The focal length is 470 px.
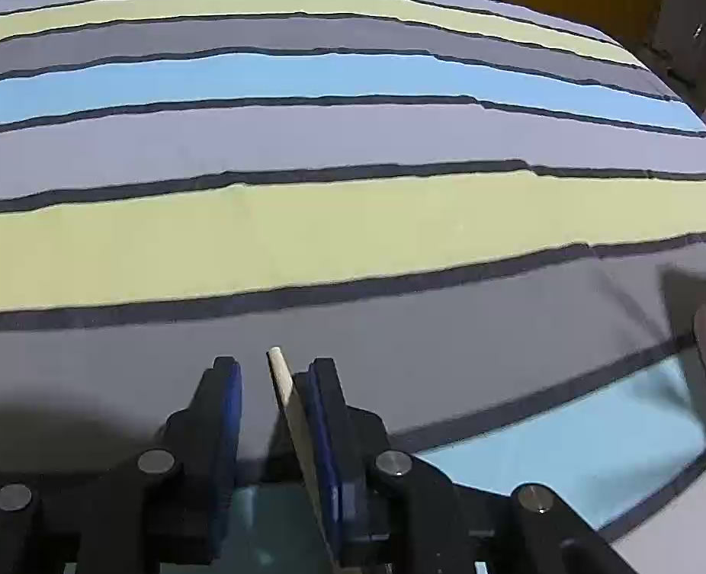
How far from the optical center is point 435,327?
14.9 cm

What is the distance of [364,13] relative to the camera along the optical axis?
282 mm

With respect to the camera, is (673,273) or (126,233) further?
(673,273)

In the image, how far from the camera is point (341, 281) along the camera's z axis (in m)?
0.151

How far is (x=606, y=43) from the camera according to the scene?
1.328 feet

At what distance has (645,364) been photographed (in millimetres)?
161

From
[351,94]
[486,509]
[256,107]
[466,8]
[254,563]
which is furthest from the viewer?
[466,8]

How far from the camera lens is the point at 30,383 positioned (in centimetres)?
10.7

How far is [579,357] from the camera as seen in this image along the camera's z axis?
155 millimetres

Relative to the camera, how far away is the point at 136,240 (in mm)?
141

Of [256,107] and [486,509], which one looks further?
[256,107]

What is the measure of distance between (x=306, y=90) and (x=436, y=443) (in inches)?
6.56

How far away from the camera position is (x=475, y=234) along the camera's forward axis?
0.177 m

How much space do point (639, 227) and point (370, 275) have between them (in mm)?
158

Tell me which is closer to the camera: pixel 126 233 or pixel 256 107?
pixel 126 233

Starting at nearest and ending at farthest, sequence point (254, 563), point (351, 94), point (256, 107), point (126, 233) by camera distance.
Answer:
point (254, 563)
point (126, 233)
point (256, 107)
point (351, 94)

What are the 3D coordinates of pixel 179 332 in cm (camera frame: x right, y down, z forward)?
(-4.9, 1.4, 12.8)

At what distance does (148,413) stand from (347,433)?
0.058m

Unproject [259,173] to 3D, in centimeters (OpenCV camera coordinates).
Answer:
(-3.5, -4.3, 17.0)

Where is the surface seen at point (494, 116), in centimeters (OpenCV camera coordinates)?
(7.9, -8.9, 23.2)

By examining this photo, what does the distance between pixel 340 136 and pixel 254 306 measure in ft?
0.300

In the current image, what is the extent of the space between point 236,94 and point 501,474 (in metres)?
0.186

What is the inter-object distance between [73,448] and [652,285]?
0.234 m
